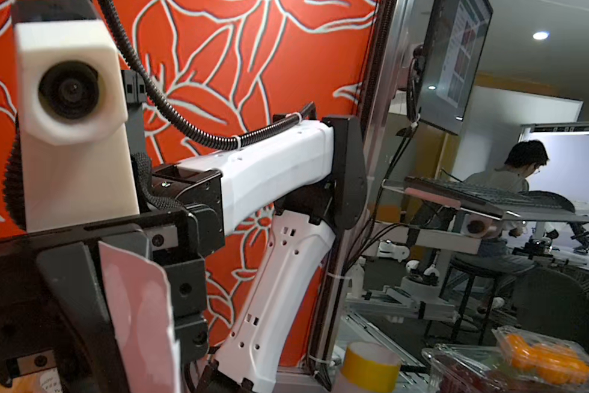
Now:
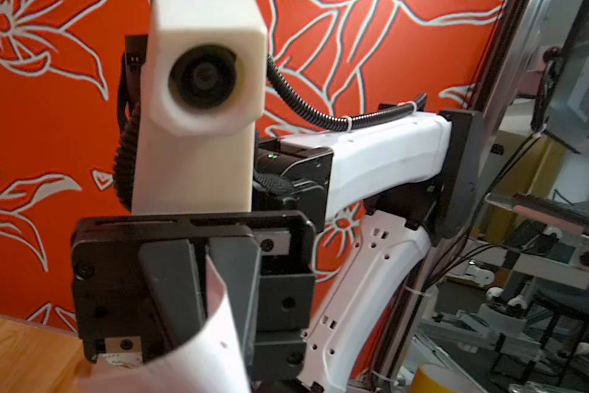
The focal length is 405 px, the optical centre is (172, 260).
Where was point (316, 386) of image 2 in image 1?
[246, 382]
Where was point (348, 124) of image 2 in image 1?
[238, 143]
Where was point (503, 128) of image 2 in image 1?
[390, 119]
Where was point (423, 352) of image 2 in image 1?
[355, 330]
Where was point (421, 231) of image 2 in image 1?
[323, 225]
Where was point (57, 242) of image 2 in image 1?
out of view
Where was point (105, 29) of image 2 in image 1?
[9, 58]
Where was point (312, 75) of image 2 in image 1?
[218, 86]
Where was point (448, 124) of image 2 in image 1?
[329, 130]
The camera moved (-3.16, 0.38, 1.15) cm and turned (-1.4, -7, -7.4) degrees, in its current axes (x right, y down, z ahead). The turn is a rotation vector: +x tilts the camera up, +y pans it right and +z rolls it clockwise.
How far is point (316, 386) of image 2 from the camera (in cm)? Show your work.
Match in image 1: (246, 382)
Lens distortion: small, but non-square pixels can throw off triangulation
Depth ≈ 40.9 cm
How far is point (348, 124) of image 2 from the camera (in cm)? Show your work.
Match in image 1: (238, 143)
Lens distortion: small, but non-square pixels can throw off triangulation
Depth ≈ 32.7 cm
